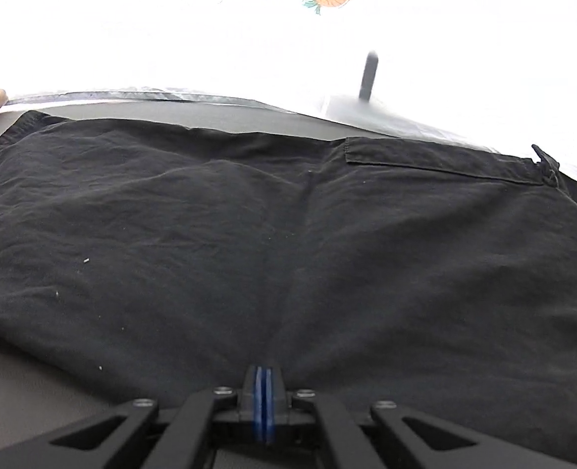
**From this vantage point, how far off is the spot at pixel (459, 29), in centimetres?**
35.6 cm

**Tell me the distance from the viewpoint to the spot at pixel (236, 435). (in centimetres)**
8.7 cm

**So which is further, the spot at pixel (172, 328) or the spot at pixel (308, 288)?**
The spot at pixel (308, 288)

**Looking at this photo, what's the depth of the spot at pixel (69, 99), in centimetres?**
45.4 cm

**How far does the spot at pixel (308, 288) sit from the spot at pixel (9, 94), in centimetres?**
57.9 cm

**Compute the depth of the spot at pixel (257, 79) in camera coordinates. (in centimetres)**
43.4 cm

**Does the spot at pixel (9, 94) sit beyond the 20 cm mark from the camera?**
Yes

